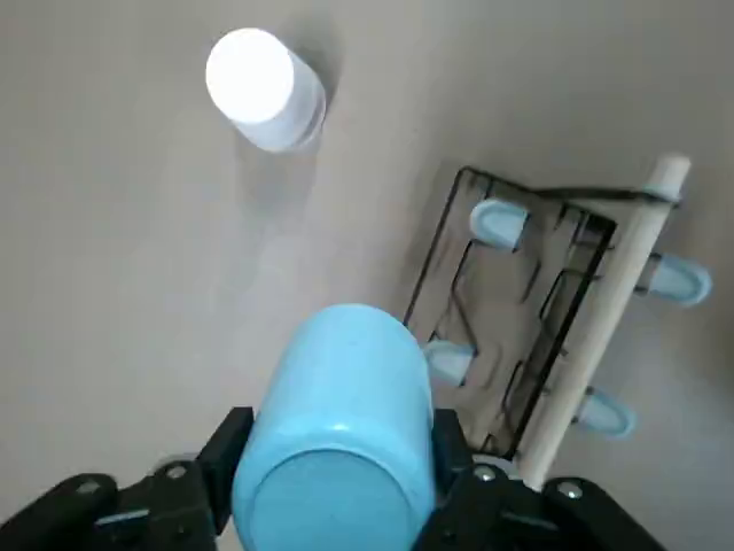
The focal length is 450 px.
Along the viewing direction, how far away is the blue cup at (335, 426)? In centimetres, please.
11.2 cm.
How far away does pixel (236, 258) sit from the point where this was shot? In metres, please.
0.380 m.
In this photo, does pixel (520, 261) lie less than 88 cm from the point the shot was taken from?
Yes.
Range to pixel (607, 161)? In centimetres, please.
35.5 cm.
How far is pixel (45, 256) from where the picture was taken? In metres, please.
0.386 m.
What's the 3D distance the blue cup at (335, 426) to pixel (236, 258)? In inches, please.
11.6 in.
